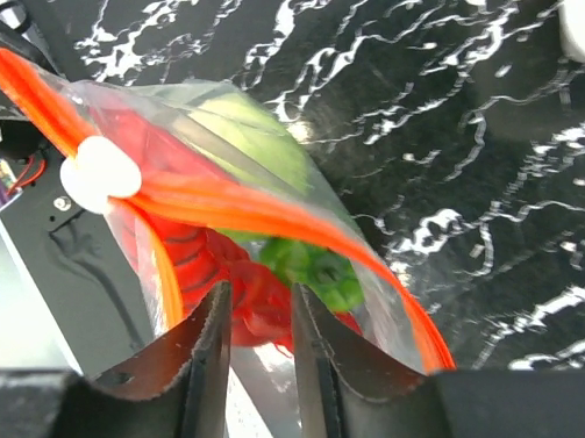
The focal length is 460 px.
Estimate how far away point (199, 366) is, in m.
0.083
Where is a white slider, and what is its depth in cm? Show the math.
Position in the image: (102, 172)
Edge pixels: (77, 154), (120, 197)
Span in pixels = sqrt((120 - 77)^2 + (197 - 154)^2) = 61 px
Physical span ≈ 1.3 cm
Depth = focal length * physical span / span in pixels = 460 * 1.3 / 61 = 9.8 cm
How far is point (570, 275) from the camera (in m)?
0.342
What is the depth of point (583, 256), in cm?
33.9
